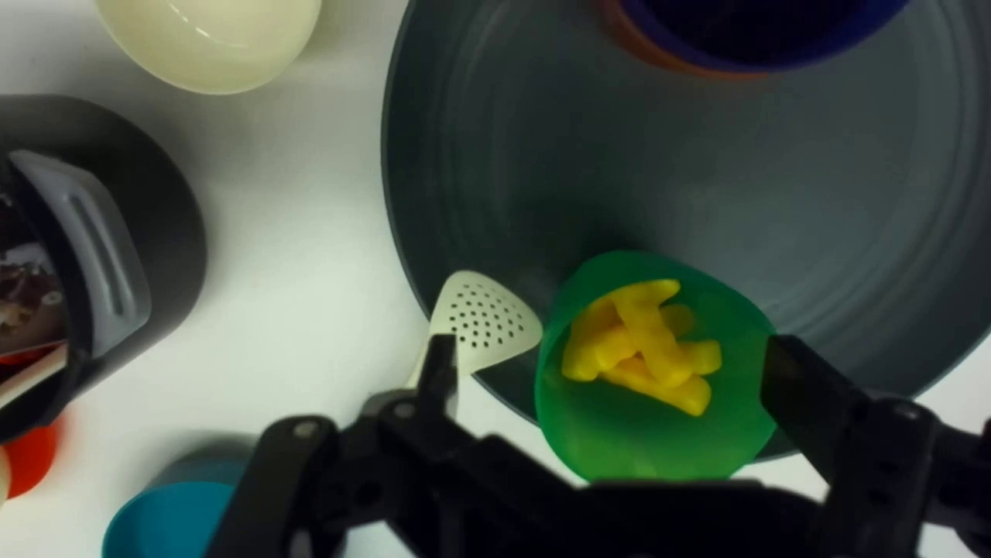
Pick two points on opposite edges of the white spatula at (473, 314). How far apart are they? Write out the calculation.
Real size: about 3.9 cm
Edges: (446, 281), (509, 359)
Apparent size = sqrt((509 - 446)^2 + (359 - 281)^2) = 100 px
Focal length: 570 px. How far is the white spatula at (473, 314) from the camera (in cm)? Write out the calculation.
Distance from the camera = focal length * real size / apparent size = 570 * 3.9 / 100 = 22.2 cm
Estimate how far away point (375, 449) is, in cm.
11.2
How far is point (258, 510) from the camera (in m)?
0.09
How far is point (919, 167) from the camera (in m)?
0.23
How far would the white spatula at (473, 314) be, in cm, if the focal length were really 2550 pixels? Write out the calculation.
Distance from the camera = focal length * real size / apparent size = 2550 * 3.9 / 100 = 99.5 cm
